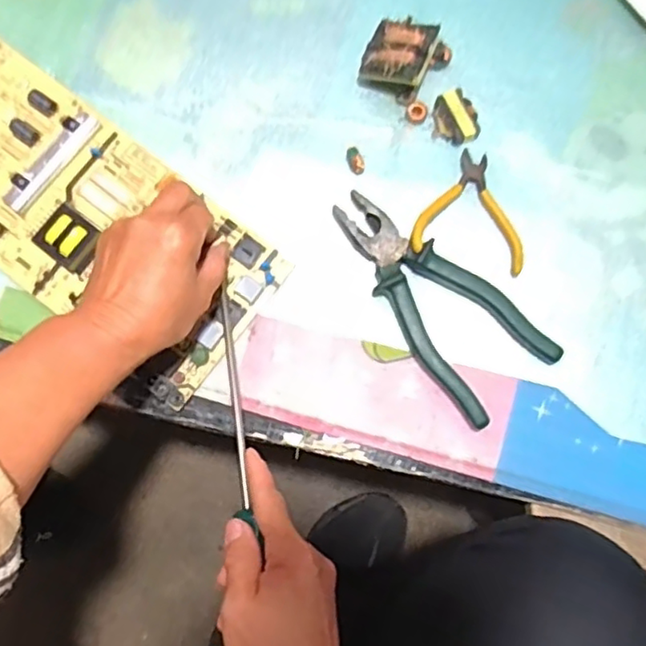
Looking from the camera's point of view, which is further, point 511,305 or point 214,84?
point 214,84

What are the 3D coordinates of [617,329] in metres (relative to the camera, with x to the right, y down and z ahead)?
(0.225, 0.005, 0.483)

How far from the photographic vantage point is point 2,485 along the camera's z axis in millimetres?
301

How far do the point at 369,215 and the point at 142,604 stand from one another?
1.734 feet

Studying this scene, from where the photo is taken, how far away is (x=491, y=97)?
51.7cm

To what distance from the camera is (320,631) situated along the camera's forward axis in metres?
0.354

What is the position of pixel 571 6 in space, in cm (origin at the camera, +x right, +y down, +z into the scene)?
(20.9, -26.5, 53.0)

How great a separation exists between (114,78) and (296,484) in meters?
0.471

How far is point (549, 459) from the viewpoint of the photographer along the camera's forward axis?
18.34 inches

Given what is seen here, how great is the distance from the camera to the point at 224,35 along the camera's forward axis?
523 mm

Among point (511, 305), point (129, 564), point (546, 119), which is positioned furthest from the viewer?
point (129, 564)

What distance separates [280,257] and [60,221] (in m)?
0.170

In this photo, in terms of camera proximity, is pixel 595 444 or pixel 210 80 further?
pixel 210 80

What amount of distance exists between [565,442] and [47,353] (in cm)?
35.8

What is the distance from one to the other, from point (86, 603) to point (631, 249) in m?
0.671

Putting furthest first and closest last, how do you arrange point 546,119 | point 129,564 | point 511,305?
point 129,564, point 546,119, point 511,305

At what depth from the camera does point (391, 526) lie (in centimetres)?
70.2

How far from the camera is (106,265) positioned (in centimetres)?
39.8

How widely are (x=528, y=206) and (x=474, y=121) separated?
79mm

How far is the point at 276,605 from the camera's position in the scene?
1.159ft

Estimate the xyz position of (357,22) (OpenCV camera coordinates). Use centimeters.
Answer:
(2.8, -25.1, 52.8)

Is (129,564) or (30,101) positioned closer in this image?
(30,101)

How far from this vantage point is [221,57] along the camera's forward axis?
522mm
